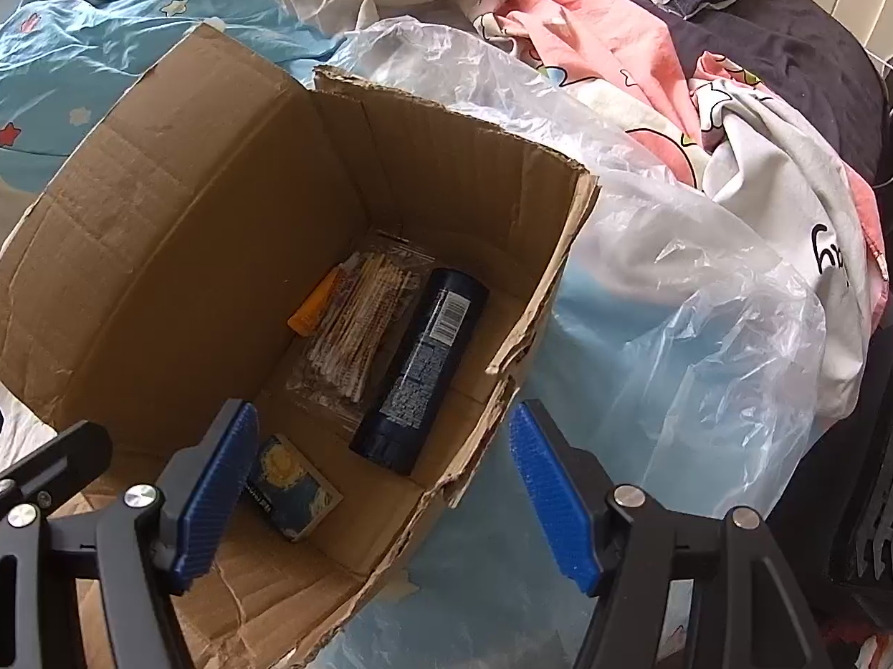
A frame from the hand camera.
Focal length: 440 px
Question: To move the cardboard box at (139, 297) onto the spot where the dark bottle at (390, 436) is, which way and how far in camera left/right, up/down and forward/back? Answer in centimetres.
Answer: right 12.8 centimetres, down 8.7 centimetres and forward 6.5 centimetres

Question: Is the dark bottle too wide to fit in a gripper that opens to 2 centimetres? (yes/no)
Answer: yes

